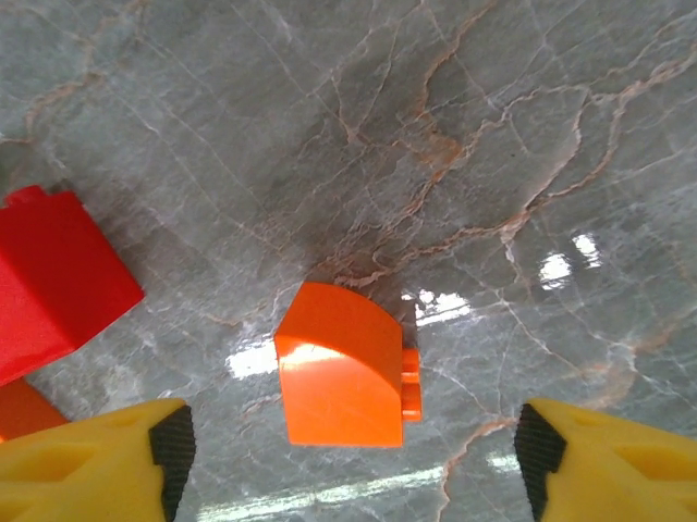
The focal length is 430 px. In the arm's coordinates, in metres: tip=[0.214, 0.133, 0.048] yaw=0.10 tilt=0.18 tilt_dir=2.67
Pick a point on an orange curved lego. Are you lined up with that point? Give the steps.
Orange curved lego: at (344, 364)
Spot straight below the gripper: (358, 397)
Gap right in the picture ≈ -0.003 m
Gap up in the picture ≈ 0.009 m
Picture right, in the arm's axes = (cos(yaw), sin(yaw)) = (cos(0.10), sin(0.10)) = (0.995, 0.100)
Picture up, in the arm's axes = (-sin(yaw), cos(yaw)) = (-0.100, 0.995)
Move = gap right · picture right + gap up · picture up = -0.003 · (0.995, 0.100) + 0.009 · (-0.100, 0.995) = (-0.004, 0.009) m
New position = tip + move = (0.214, 0.133) + (-0.004, 0.009) = (0.210, 0.142) m
Distance to move = √((-0.004)² + 0.009²) = 0.010 m
Lined up (within 0.02 m)? 0.010 < 0.02, so yes
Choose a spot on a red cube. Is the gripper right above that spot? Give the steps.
Red cube: at (49, 277)
Spot straight below the gripper: (358, 397)
Gap right in the picture ≈ -0.079 m
Gap up in the picture ≈ 0.025 m
Picture right, in the arm's axes = (cos(yaw), sin(yaw)) = (cos(0.10), sin(0.10)) = (0.995, 0.100)
Picture up, in the arm's axes = (-sin(yaw), cos(yaw)) = (-0.100, 0.995)
Move = gap right · picture right + gap up · picture up = -0.079 · (0.995, 0.100) + 0.025 · (-0.100, 0.995) = (-0.081, 0.017) m
New position = tip + move = (0.214, 0.133) + (-0.081, 0.017) = (0.133, 0.150) m
Distance to move = √((-0.081)² + 0.017²) = 0.083 m
Lined up (within 0.02 m)? 0.083 ≥ 0.02, so no
